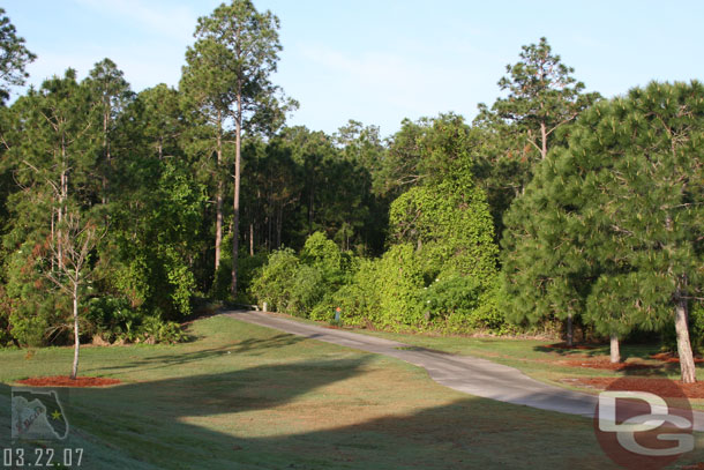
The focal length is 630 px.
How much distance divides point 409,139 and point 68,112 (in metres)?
31.1

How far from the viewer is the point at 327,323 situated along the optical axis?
40406 millimetres

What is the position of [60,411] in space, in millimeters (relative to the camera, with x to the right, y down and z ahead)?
(-4017, 2434, 8719)

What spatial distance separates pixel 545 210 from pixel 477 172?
32894 millimetres

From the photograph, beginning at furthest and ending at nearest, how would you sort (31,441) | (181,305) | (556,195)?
1. (181,305)
2. (556,195)
3. (31,441)

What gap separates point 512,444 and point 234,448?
192 inches

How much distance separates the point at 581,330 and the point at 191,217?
24034 millimetres

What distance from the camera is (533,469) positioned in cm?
944

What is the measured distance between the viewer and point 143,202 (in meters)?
35.9

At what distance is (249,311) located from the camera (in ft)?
148

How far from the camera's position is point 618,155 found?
20.4 m

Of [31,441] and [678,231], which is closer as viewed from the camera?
[31,441]

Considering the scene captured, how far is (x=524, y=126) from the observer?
47.2 metres

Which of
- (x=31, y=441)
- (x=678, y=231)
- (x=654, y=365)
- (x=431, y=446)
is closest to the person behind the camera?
(x=31, y=441)

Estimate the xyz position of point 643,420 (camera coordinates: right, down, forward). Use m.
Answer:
(6.09, 3.88, 13.22)

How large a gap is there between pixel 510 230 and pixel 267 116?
2742cm

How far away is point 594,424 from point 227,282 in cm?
4101

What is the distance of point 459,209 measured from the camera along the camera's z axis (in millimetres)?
42781

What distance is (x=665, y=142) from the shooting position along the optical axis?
19344mm

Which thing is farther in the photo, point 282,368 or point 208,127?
point 208,127

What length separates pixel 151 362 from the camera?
26.2 metres

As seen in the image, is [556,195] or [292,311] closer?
[556,195]

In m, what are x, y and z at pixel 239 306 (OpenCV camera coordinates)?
(-8.45, 5.37, 47.50)
